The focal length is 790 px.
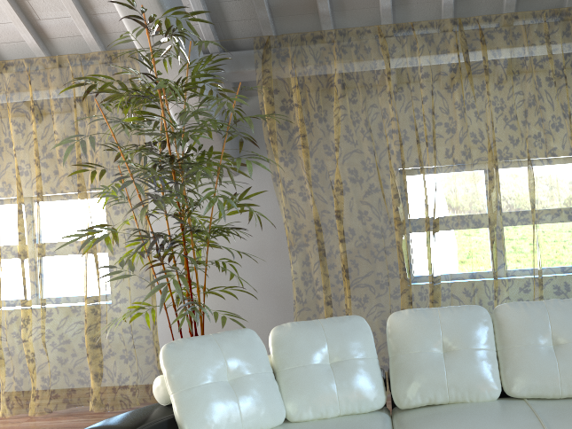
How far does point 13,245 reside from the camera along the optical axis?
13.9 m

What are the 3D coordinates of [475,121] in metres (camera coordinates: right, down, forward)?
(2.72, -1.33, 11.13)

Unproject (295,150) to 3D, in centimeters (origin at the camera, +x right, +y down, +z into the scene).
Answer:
(15, -100, 1219)

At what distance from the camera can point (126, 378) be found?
12.7 metres

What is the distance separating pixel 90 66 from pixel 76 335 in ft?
14.7

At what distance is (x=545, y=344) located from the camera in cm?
343

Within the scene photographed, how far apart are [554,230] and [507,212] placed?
68 centimetres

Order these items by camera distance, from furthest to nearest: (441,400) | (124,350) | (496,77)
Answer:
(124,350)
(496,77)
(441,400)

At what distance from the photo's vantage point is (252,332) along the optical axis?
137 inches

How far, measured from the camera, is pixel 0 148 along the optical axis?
14042mm

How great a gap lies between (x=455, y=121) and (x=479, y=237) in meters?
1.62

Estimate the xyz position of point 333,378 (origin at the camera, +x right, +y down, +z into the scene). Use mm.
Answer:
(205, 710, 3440)

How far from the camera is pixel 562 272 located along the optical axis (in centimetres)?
1045

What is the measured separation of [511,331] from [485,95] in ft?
25.4

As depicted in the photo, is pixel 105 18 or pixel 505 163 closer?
pixel 105 18

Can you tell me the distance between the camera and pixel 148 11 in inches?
184

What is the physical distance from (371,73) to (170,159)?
7925mm

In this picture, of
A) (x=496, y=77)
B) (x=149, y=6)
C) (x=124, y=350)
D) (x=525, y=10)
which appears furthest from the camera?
(x=124, y=350)

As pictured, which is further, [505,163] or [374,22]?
[505,163]

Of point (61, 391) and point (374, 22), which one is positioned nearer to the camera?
point (374, 22)

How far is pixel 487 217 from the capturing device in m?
11.0

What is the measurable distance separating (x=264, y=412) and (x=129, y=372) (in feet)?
29.7

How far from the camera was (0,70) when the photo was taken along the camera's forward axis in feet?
45.1
